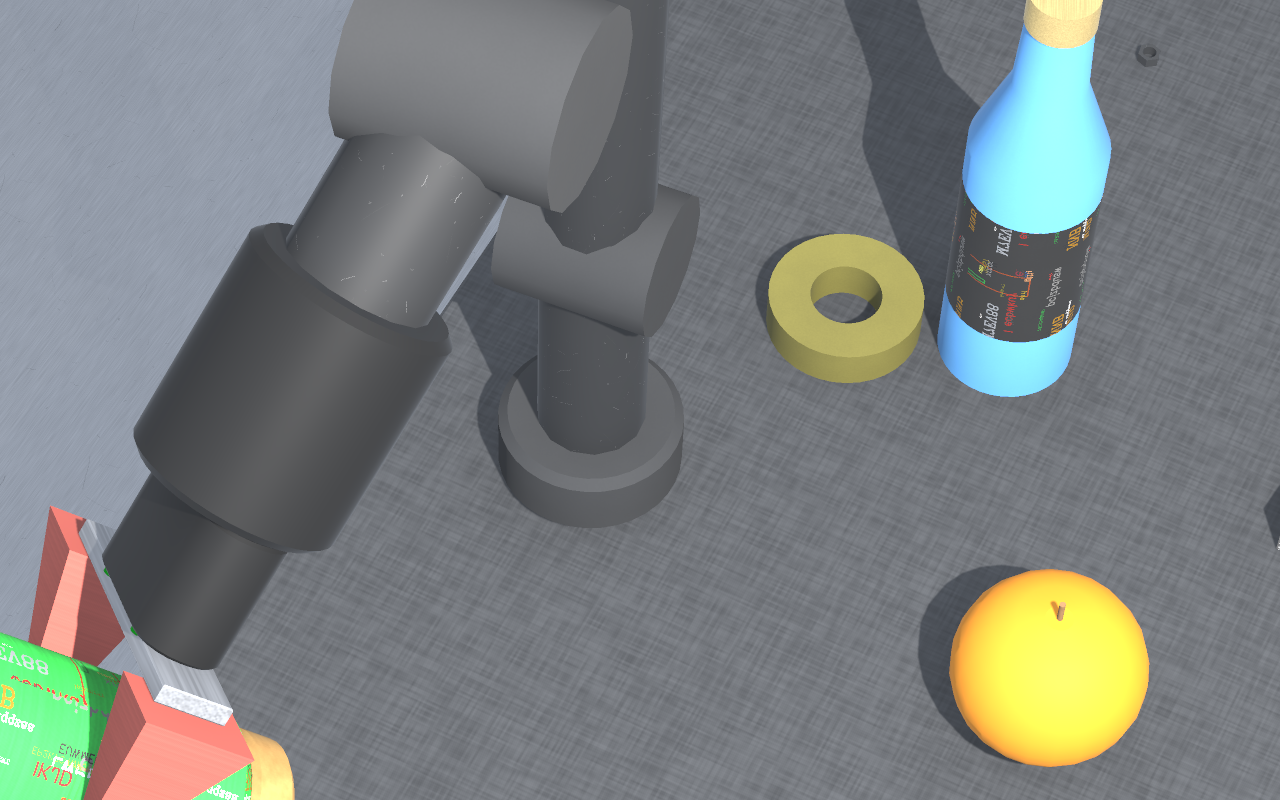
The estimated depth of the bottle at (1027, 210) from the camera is 1.6 meters.
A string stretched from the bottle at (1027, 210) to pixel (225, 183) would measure 1.3 meters.
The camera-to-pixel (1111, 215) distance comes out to 1.7 meters.
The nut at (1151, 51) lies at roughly 1.8 meters from the camera.
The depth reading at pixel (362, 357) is 1.0 meters.
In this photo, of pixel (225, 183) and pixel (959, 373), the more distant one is pixel (225, 183).
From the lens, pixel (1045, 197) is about 1.5 meters away.
